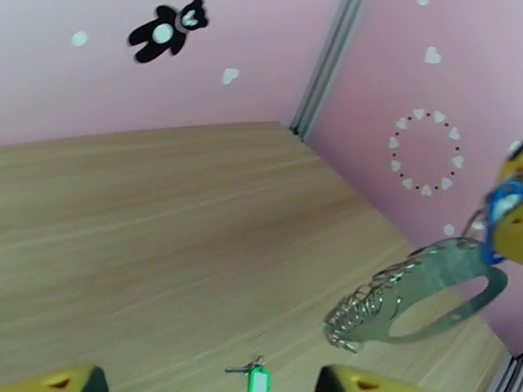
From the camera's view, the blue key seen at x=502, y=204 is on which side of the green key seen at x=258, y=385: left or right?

right

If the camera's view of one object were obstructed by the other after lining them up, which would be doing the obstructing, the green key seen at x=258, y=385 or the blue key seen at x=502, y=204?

the blue key

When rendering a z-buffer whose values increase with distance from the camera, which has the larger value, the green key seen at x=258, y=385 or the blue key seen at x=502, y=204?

the green key

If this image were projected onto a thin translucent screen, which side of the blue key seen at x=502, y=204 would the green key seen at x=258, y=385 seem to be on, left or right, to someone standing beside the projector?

left

